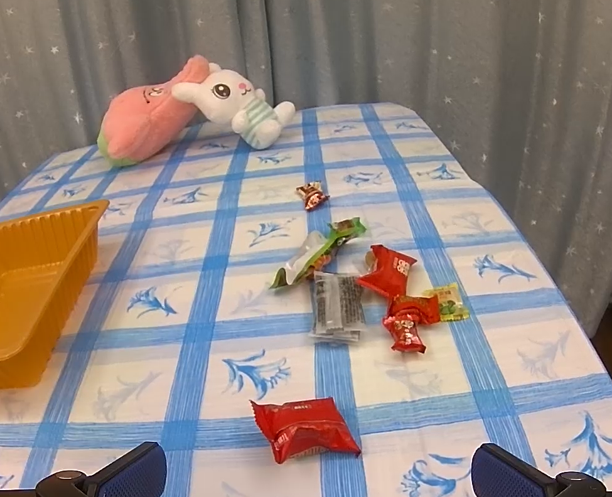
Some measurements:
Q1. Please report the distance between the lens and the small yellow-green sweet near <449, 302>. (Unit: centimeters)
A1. 39.6

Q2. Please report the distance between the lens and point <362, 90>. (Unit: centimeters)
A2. 101.0

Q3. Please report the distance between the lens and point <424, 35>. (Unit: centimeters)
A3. 94.4

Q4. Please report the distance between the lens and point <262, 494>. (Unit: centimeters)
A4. 27.1

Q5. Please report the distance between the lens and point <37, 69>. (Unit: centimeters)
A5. 90.3

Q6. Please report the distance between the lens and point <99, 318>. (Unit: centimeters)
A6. 44.8

